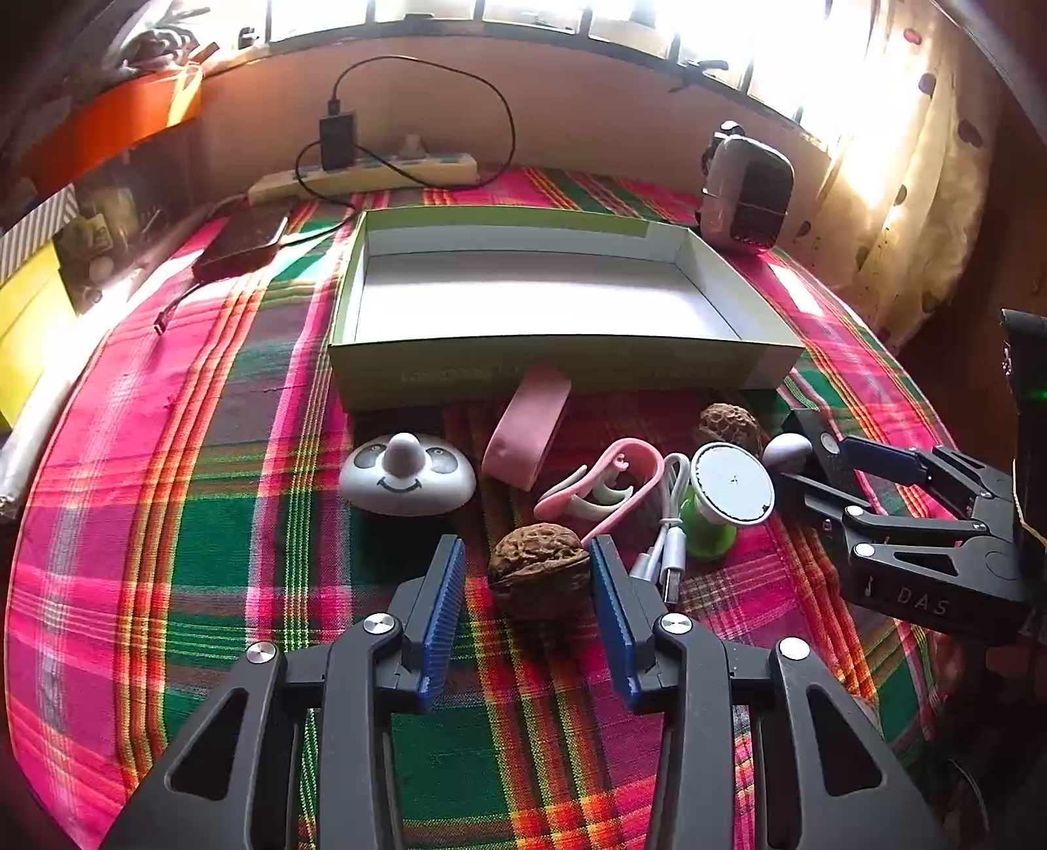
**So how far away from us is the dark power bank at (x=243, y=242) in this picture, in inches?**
9.1

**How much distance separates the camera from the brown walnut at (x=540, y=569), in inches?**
4.2

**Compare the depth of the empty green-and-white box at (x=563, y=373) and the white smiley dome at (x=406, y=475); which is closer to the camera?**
white smiley dome

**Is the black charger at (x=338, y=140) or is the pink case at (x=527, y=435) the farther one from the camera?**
black charger

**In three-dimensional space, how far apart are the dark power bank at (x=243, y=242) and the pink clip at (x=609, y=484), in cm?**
31.6

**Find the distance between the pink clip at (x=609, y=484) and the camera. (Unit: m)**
0.140

